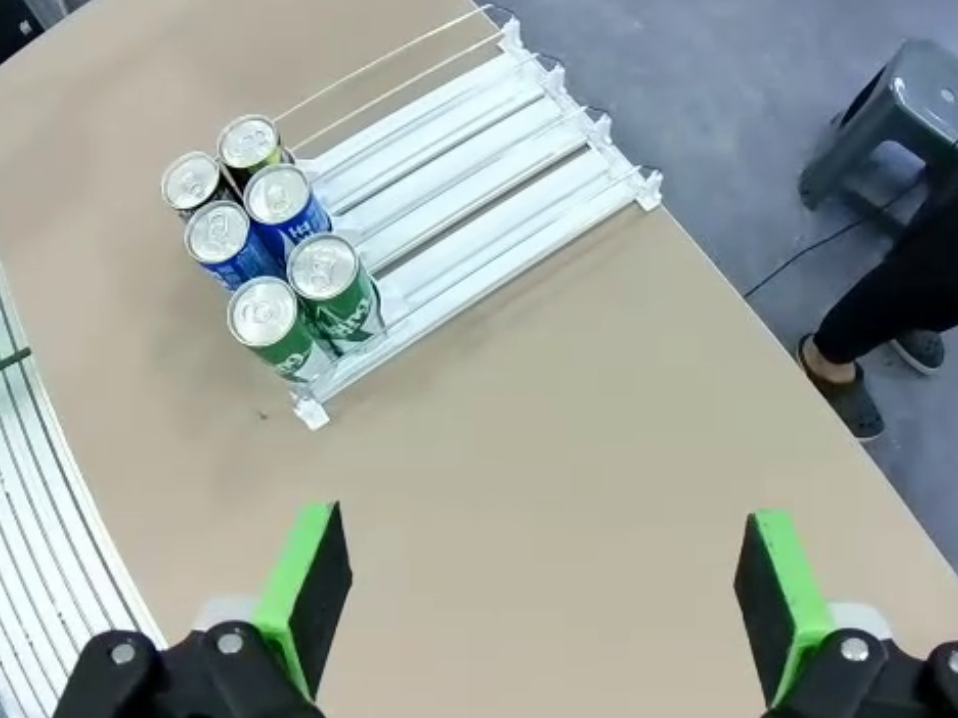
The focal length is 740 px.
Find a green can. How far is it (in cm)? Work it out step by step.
Pixel: (330, 279)
Endpoints: (307, 307), (365, 272)
Span in pixels = sqrt((365 - 307)^2 + (307 - 272)^2) = 68 px
Physical span: about 4.8 cm
Depth = focal length * physical span / span in pixels = 740 * 4.8 / 68 = 52.2 cm
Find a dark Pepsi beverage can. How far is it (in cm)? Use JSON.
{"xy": [283, 207], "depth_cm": 52.1}
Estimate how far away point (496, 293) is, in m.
0.65
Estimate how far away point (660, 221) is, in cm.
68.1
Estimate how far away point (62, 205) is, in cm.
67.8
